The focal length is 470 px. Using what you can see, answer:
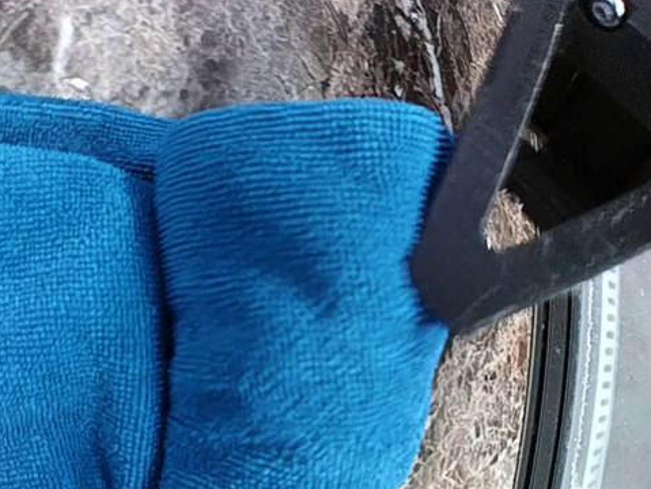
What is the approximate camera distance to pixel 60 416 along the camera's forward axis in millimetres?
79

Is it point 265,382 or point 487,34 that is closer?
point 265,382

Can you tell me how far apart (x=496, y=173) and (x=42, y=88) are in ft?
0.313

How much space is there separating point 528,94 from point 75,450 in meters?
0.108

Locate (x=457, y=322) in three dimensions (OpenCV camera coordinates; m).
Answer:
(0.021, 0.012, 0.070)

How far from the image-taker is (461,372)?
0.164m

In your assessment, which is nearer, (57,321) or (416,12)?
(57,321)

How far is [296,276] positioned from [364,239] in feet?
0.039

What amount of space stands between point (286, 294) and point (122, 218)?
0.139 feet

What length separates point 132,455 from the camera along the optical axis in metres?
0.084

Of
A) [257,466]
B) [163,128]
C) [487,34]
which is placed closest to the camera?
[257,466]

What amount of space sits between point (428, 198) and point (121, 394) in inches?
2.77

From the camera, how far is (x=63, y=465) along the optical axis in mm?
77

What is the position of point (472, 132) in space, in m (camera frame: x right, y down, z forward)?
(0.024, -0.018, 0.072)

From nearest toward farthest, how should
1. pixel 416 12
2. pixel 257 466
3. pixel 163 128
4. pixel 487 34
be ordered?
pixel 257 466, pixel 163 128, pixel 416 12, pixel 487 34

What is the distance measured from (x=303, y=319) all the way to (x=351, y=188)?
0.021 metres

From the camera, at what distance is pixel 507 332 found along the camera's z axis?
0.611 feet

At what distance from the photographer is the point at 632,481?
0.303 m

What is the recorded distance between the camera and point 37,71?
0.288 ft

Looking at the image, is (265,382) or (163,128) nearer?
(265,382)

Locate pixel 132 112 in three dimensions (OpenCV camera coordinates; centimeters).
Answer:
(-4.2, -3.0, 9.5)

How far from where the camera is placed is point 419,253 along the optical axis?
7.3 centimetres

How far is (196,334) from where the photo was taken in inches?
3.23
